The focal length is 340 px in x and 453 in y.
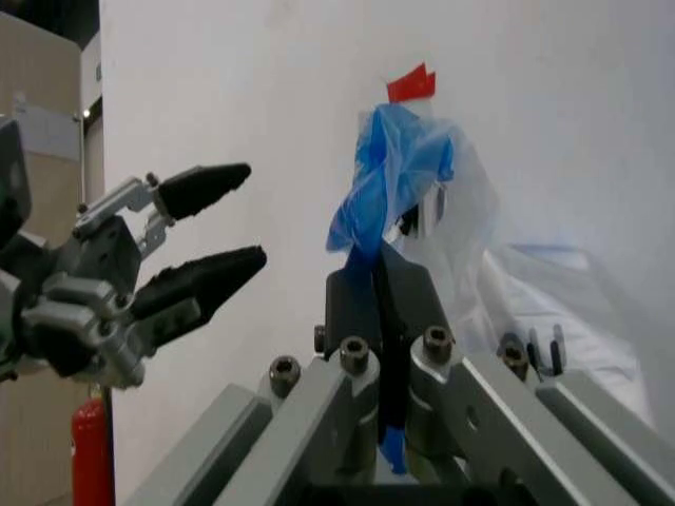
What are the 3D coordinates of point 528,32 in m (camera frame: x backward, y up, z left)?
(-0.341, 0.168, -0.197)

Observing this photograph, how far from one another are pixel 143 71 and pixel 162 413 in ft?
1.81

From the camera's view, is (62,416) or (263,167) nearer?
(263,167)

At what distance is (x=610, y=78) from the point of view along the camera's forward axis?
303 mm

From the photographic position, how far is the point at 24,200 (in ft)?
0.64

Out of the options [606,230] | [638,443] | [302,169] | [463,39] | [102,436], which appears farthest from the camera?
[102,436]

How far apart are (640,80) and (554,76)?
65 mm

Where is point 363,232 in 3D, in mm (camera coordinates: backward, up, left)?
(-132, 7, -12)

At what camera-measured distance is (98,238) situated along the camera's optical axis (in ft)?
0.74

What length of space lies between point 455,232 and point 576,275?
0.11 meters

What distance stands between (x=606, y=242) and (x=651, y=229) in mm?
30

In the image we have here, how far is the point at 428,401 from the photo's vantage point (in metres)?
0.09

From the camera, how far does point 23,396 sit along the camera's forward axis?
1572 millimetres

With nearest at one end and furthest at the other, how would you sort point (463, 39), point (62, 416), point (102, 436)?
point (463, 39), point (102, 436), point (62, 416)

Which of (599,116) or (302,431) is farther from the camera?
(599,116)

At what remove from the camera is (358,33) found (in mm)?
455

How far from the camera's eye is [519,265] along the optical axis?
31.6cm

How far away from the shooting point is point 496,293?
306mm

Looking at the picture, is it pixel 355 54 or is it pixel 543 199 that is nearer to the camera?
pixel 543 199

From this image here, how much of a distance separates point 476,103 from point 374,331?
0.33 meters

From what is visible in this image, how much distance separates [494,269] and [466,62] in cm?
18.0

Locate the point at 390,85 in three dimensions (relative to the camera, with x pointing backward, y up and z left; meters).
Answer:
(-0.426, 0.158, -0.072)

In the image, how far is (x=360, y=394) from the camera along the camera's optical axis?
0.09 m
